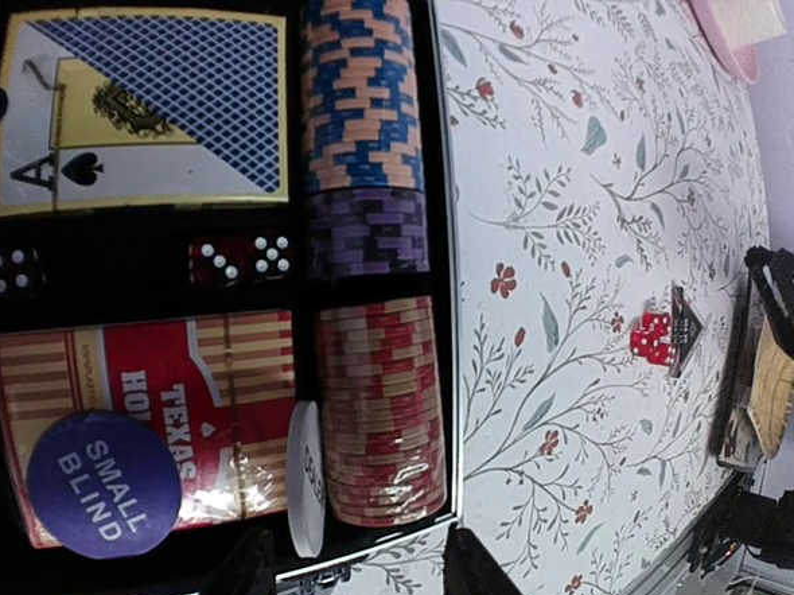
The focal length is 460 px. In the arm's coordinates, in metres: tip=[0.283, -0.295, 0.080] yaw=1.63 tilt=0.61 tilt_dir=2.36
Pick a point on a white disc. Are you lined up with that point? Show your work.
White disc: at (307, 477)
Where the gripper would land if it went straight down: (314, 502)
Offset right in the picture ≈ -0.001 m
Offset up in the picture ≈ 0.007 m
Picture right, in the arm's axes = (cos(yaw), sin(yaw)) = (cos(1.63), sin(1.63)) = (-0.059, 0.998)
Picture up, in the arm's axes = (-sin(yaw), cos(yaw)) = (-0.998, -0.059)
Move = offset right · picture right + offset up · picture up = -0.001 · (-0.059, 0.998) + 0.007 · (-0.998, -0.059) = (-0.007, -0.001) m
Target = tip + move = (0.283, -0.295) + (-0.007, -0.001) = (0.276, -0.296) m
Length of the move = √((-0.007)² + (-0.001)²) = 0.007 m
Lined up (within 0.02 m)? 0.007 < 0.02, so yes
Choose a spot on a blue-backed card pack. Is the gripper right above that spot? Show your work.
Blue-backed card pack: at (136, 113)
Where the gripper would land if it went straight down: (314, 502)
Offset right in the picture ≈ -0.046 m
Offset up in the picture ≈ 0.109 m
Picture right, in the arm's axes = (cos(yaw), sin(yaw)) = (cos(1.63), sin(1.63)) = (-0.059, 0.998)
Picture up, in the arm's axes = (-sin(yaw), cos(yaw)) = (-0.998, -0.059)
Move = offset right · picture right + offset up · picture up = -0.046 · (-0.059, 0.998) + 0.109 · (-0.998, -0.059) = (-0.106, -0.052) m
Target = tip + move = (0.283, -0.295) + (-0.106, -0.052) = (0.177, -0.347) m
Length of the move = √((-0.106)² + (-0.052)²) = 0.118 m
Lined up (within 0.02 m)? 0.118 ≥ 0.02, so no
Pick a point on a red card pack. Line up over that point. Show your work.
Red card pack: at (203, 391)
Where the gripper would land if it went straight down: (314, 502)
Offset right in the picture ≈ -0.024 m
Offset up in the picture ≈ 0.029 m
Picture right, in the arm's axes = (cos(yaw), sin(yaw)) = (cos(1.63), sin(1.63)) = (-0.059, 0.998)
Picture up, in the arm's axes = (-sin(yaw), cos(yaw)) = (-0.998, -0.059)
Move = offset right · picture right + offset up · picture up = -0.024 · (-0.059, 0.998) + 0.029 · (-0.998, -0.059) = (-0.028, -0.026) m
Target = tip + move = (0.283, -0.295) + (-0.028, -0.026) = (0.255, -0.321) m
Length of the move = √((-0.028)² + (-0.026)²) = 0.038 m
Lined up before the move (within 0.02 m)? 0.038 ≥ 0.02, so no
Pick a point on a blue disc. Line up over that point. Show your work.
Blue disc: at (102, 482)
Where the gripper would land if it went straight down: (314, 502)
Offset right in the picture ≈ -0.057 m
Offset up in the picture ≈ 0.005 m
Picture right, in the arm's axes = (cos(yaw), sin(yaw)) = (cos(1.63), sin(1.63)) = (-0.059, 0.998)
Picture up, in the arm's axes = (-sin(yaw), cos(yaw)) = (-0.998, -0.059)
Move = offset right · picture right + offset up · picture up = -0.057 · (-0.059, 0.998) + 0.005 · (-0.998, -0.059) = (-0.002, -0.057) m
Target = tip + move = (0.283, -0.295) + (-0.002, -0.057) = (0.281, -0.352) m
Length of the move = √((-0.002)² + (-0.057)²) = 0.057 m
Lined up before the move (within 0.02 m)? 0.057 ≥ 0.02, so no
